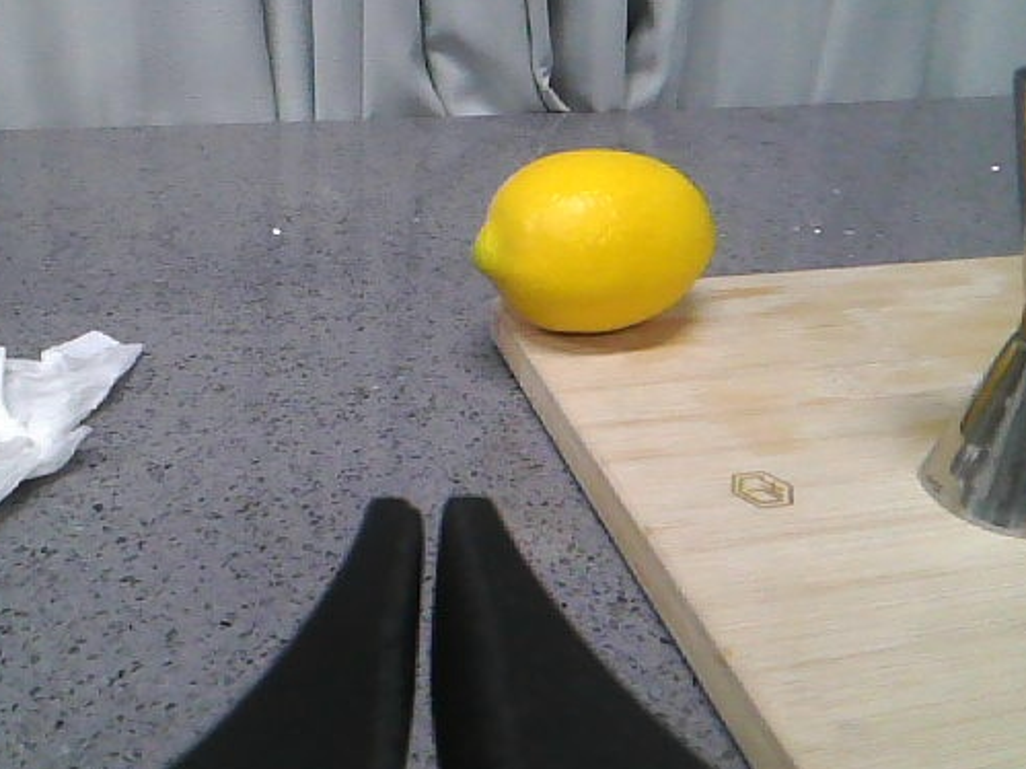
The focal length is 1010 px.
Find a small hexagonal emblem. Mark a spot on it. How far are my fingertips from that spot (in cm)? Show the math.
Where the fingertips would meet: at (429, 569), depth ≈ 11.6 cm
Small hexagonal emblem: at (761, 488), depth ≈ 28.4 cm
Ahead = object depth - fingertip depth = 28.4 - 11.6 = 16.8 cm
Right of the fingertips ≈ 9.2 cm
Down from the fingertips ≈ 2.5 cm
Total distance = √(ahead² + right² + down²) = √(16.8² + 9.2² + 2.5²) = 19.3 cm
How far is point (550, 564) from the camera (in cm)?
28.0
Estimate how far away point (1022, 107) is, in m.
0.24
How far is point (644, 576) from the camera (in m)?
0.27
